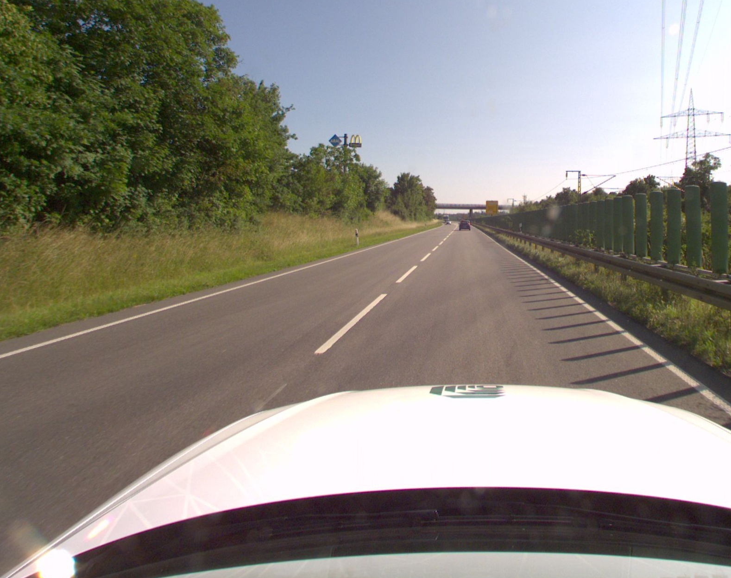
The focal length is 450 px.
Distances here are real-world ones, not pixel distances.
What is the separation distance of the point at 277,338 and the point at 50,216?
1192 centimetres

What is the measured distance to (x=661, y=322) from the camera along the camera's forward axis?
563 cm

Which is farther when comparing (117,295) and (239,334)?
(117,295)

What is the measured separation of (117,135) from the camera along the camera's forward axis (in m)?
15.5

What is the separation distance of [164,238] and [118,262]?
12.4 feet

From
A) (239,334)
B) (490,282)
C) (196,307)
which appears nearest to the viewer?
(239,334)

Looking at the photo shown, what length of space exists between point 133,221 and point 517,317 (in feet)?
41.8

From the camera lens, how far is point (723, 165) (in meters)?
51.7

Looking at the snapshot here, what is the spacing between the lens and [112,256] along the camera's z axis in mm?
13949

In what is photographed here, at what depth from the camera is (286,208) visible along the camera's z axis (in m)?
30.1

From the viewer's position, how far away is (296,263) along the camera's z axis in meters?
18.1

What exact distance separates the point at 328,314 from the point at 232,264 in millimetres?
9970

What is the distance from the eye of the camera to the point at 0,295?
10.4m

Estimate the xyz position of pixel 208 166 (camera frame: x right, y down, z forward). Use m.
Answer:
(-7.00, -5.67, 22.10)

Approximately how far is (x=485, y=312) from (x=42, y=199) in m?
12.4

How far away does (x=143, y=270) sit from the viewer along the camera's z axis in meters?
13.6

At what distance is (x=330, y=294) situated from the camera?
1028 cm

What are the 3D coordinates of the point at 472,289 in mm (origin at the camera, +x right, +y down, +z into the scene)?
(2436, 35, 9935)

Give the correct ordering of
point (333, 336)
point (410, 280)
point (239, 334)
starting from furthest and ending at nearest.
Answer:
point (410, 280) > point (239, 334) > point (333, 336)

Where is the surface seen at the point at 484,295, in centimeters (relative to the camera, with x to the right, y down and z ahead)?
(247, 14, 904)

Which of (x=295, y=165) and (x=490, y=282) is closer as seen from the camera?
(x=490, y=282)

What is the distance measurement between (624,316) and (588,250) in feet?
18.9

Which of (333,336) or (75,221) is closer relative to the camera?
(333,336)
